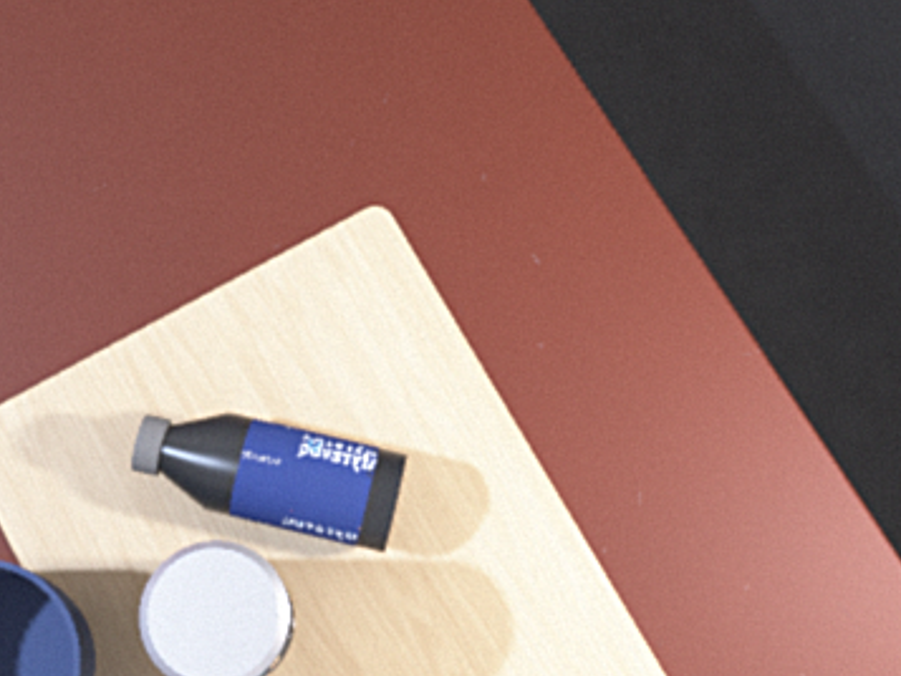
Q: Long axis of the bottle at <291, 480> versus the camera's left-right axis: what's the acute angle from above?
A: 13 degrees
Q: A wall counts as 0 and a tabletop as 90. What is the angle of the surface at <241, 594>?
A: 90 degrees
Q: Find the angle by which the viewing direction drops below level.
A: 77 degrees
